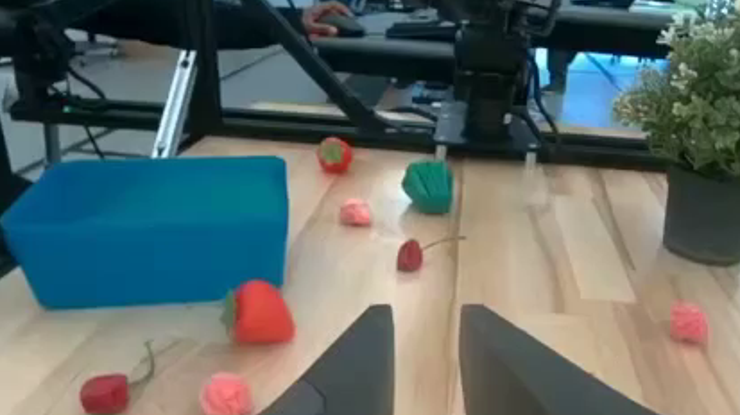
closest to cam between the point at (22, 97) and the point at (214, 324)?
Closer: the point at (214, 324)
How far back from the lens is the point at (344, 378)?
It's roughly 73 mm from the lens.
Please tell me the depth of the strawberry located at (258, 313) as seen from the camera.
Somewhere near 356 mm.
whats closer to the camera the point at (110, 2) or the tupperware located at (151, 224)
The tupperware located at (151, 224), by the look of it.
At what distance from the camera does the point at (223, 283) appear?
It's about 398 mm away.
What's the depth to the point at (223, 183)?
Somewhere near 484 mm.
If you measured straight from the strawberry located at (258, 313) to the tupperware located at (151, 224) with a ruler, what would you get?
Somewhere around 88 mm.
